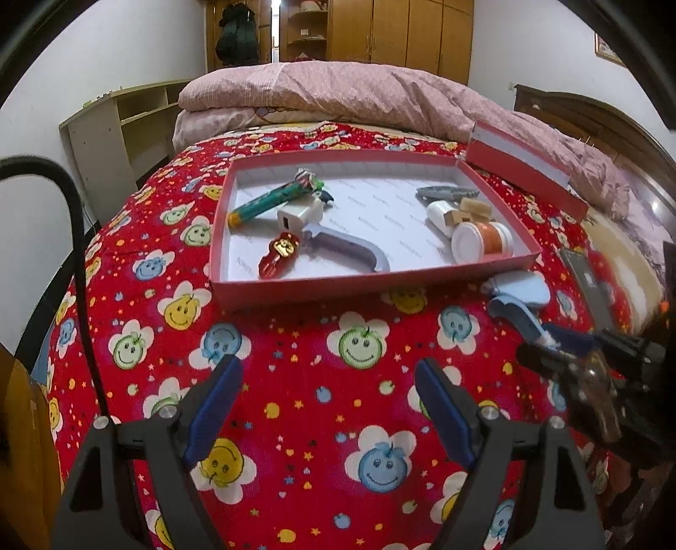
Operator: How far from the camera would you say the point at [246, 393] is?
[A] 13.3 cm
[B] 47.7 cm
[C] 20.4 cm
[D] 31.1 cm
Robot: A
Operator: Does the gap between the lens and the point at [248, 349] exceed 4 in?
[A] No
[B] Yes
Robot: B
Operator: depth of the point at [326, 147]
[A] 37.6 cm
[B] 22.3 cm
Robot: A
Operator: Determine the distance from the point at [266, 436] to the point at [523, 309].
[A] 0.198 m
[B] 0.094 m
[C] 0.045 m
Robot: A
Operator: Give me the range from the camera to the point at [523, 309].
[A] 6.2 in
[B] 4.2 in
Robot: A
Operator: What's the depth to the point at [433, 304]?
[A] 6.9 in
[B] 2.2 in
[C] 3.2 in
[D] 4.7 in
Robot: A
